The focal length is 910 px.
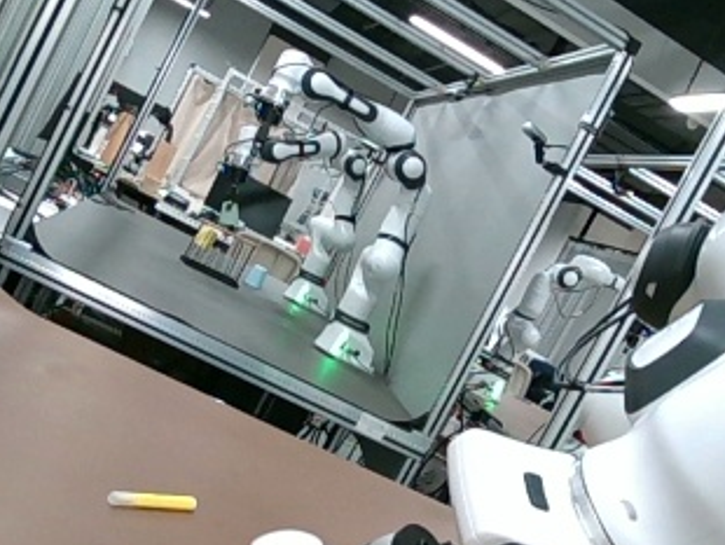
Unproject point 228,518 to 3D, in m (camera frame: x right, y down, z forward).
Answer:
(-0.171, 0.313, 1.136)

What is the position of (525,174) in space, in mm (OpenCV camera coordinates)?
(468, -280, 2643)

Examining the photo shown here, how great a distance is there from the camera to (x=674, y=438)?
0.335 m

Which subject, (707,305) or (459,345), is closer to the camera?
(707,305)

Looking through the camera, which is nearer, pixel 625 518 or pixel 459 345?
pixel 625 518

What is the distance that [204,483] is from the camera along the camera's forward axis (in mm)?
1217

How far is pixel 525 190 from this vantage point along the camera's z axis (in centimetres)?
258.8

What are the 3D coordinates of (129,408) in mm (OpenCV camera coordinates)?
(-359, 210, 1384)

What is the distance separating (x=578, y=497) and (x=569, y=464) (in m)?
0.025

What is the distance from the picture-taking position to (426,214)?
3274 millimetres

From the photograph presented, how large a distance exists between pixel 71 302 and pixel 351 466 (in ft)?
2.807

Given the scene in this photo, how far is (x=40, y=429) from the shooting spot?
1.115 meters

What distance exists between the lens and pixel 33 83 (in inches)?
59.67

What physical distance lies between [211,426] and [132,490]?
1.423ft

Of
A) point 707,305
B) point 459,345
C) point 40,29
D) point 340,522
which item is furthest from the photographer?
point 459,345

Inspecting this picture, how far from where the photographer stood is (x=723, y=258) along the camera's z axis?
0.585 m

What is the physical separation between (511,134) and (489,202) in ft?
0.840

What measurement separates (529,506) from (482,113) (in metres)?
2.997

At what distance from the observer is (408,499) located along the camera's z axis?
5.564ft

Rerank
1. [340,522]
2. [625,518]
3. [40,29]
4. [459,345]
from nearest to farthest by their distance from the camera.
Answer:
[625,518] → [340,522] → [40,29] → [459,345]

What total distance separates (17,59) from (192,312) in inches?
40.64

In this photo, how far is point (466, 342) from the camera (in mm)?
2473

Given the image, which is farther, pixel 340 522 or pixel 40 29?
pixel 40 29
